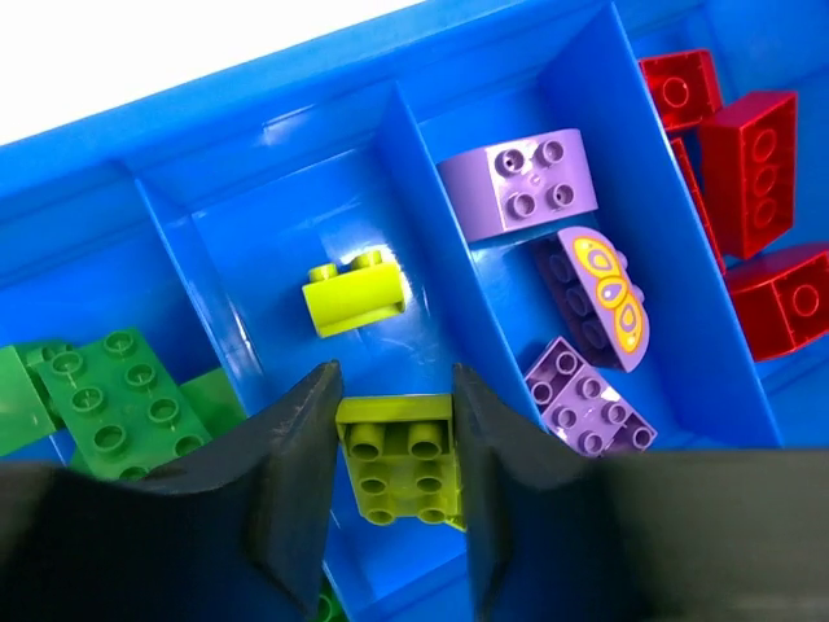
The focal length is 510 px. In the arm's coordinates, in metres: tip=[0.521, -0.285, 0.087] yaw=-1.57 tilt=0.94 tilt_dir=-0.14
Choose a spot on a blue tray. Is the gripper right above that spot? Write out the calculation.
Blue tray: pixel (174, 214)
Going straight down, the gripper lands at: (375, 365)
Gap right in the image ≈ -0.068 m
Gap up in the image ≈ 0.052 m
Image right, in the arm's axes = (cos(yaw), sin(yaw)) = (cos(-1.57), sin(-1.57)) = (0.001, -1.000)
Image up, in the arm's axes = (-sin(yaw), cos(yaw)) = (1.000, 0.001)
Move = gap right × image right + gap up × image up = -0.068 × (0.001, -1.000) + 0.052 × (1.000, 0.001) = (0.052, 0.068) m
New position = tip + move = (0.521, -0.285) + (0.052, 0.068) = (0.573, -0.217) m
Length of the move = √(0.052² + 0.068²) = 0.086 m
Lined up (within 0.02 m)? 0.086 ≥ 0.02, so no
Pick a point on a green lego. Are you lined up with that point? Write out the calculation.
Green lego: pixel (398, 443)
Going straight down, the gripper lands at: (375, 365)
Gap right in the image ≈ -0.001 m
Gap up in the image ≈ -0.017 m
Image right, in the arm's axes = (cos(yaw), sin(yaw)) = (cos(-1.57), sin(-1.57)) = (0.001, -1.000)
Image up, in the arm's axes = (-sin(yaw), cos(yaw)) = (1.000, 0.001)
Move = gap right × image right + gap up × image up = -0.001 × (0.001, -1.000) + (-0.017) × (1.000, 0.001) = (-0.017, 0.001) m
New position = tip + move = (0.521, -0.285) + (-0.017, 0.001) = (0.504, -0.284) m
Length of the move = √((-0.017)² + 0.001²) = 0.017 m
Lined up (within 0.02 m)? 0.017 < 0.02, so yes
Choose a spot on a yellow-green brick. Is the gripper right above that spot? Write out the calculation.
Yellow-green brick: pixel (355, 298)
Going straight down, the gripper lands at: (375, 365)
Gap right in the image ≈ -0.010 m
Gap up in the image ≈ 0.024 m
Image right, in the arm's axes = (cos(yaw), sin(yaw)) = (cos(-1.57), sin(-1.57)) = (0.001, -1.000)
Image up, in the arm's axes = (-sin(yaw), cos(yaw)) = (1.000, 0.001)
Move = gap right × image right + gap up × image up = -0.010 × (0.001, -1.000) + 0.024 × (1.000, 0.001) = (0.024, 0.010) m
New position = tip + move = (0.521, -0.285) + (0.024, 0.010) = (0.545, -0.275) m
Length of the move = √(0.024² + 0.010²) = 0.026 m
Lined up (within 0.02 m)? 0.026 ≥ 0.02, so no
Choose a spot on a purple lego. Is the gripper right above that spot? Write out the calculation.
Purple lego: pixel (527, 182)
Going straight down, the gripper lands at: (375, 365)
Gap right in the image ≈ 0.052 m
Gap up in the image ≈ 0.067 m
Image right, in the arm's axes = (cos(yaw), sin(yaw)) = (cos(-1.57), sin(-1.57)) = (0.001, -1.000)
Image up, in the arm's axes = (-sin(yaw), cos(yaw)) = (1.000, 0.001)
Move = gap right × image right + gap up × image up = 0.052 × (0.001, -1.000) + 0.067 × (1.000, 0.001) = (0.067, -0.052) m
New position = tip + move = (0.521, -0.285) + (0.067, -0.052) = (0.588, -0.337) m
Length of the move = √(0.067² + (-0.052)²) = 0.085 m
Lined up (within 0.02 m)? 0.085 ≥ 0.02, so no
